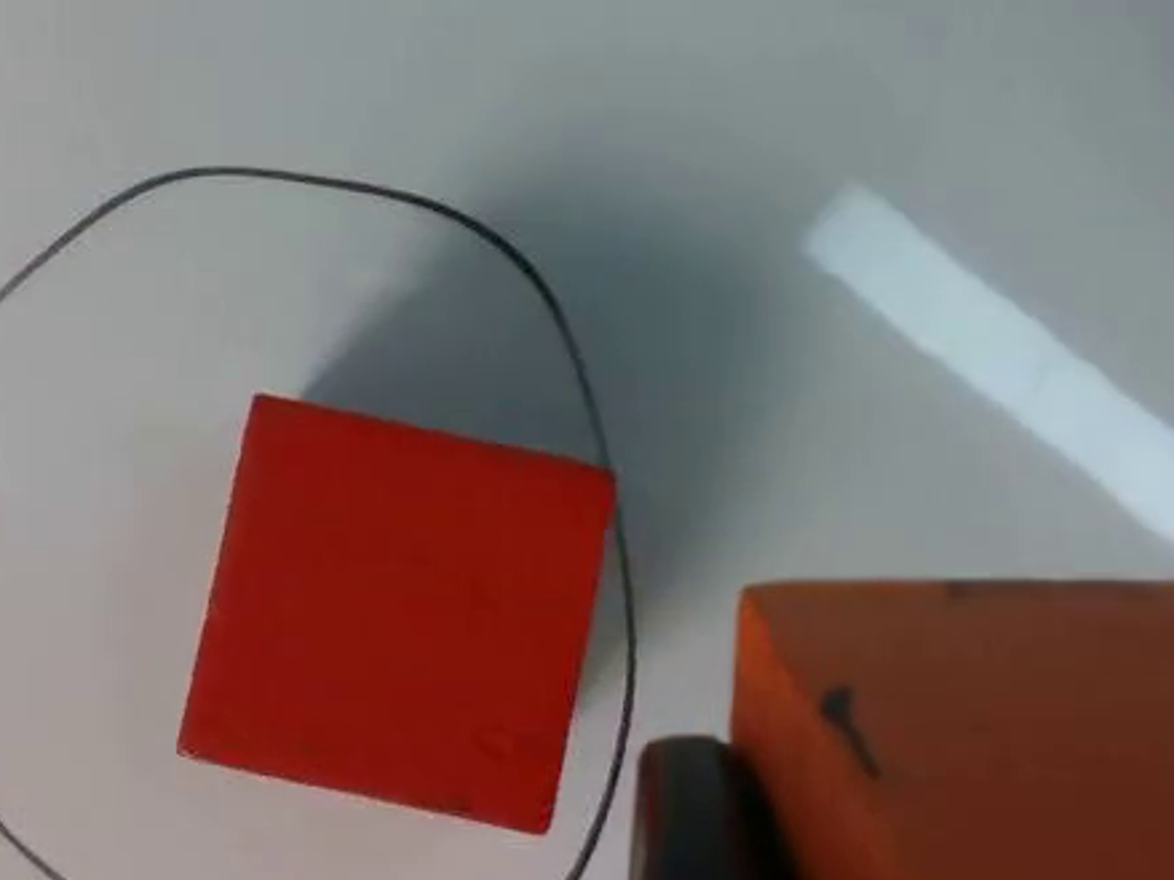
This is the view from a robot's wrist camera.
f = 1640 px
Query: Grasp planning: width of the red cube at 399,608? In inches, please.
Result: 2.0 inches
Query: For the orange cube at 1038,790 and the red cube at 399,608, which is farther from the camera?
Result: The red cube
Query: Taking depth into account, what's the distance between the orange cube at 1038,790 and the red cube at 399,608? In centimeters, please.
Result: 12.9 centimeters
